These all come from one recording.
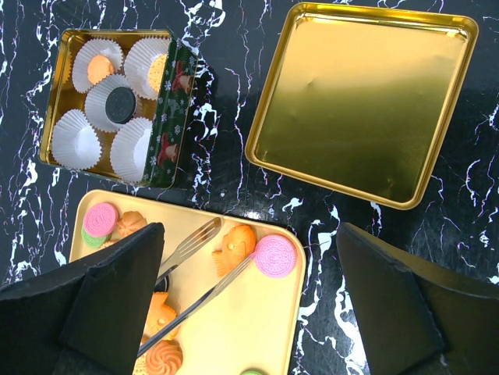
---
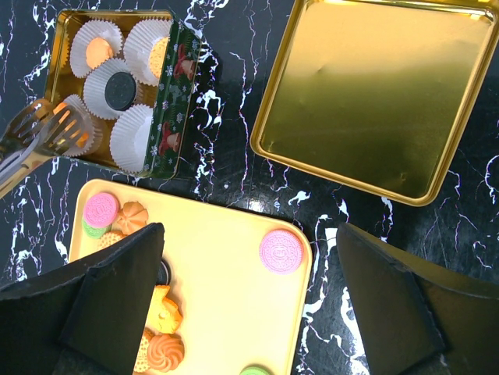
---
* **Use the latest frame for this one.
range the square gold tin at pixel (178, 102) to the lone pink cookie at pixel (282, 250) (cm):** 19.0
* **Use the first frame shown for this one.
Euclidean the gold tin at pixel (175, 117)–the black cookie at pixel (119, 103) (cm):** 9.1
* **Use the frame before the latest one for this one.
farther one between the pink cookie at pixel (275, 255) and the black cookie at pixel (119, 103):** black cookie
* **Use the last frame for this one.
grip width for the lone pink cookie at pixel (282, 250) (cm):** 4.4
